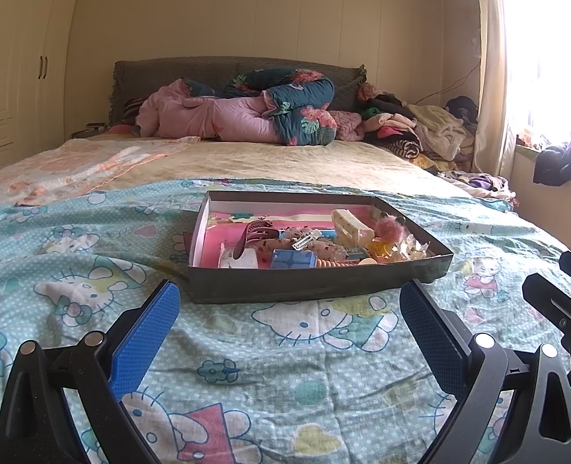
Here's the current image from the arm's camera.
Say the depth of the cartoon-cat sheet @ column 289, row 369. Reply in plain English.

Seen from the camera, the cartoon-cat sheet @ column 289, row 369 lies at a depth of 0.182 m.

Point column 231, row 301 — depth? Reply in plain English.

The range from the camera to point column 231, row 301 is 0.243 m.

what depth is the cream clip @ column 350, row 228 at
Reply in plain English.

From the lens, the cream clip @ column 350, row 228 is about 0.342 m away.

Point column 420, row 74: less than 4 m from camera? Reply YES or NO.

YES

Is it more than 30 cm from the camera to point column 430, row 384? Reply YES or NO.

NO

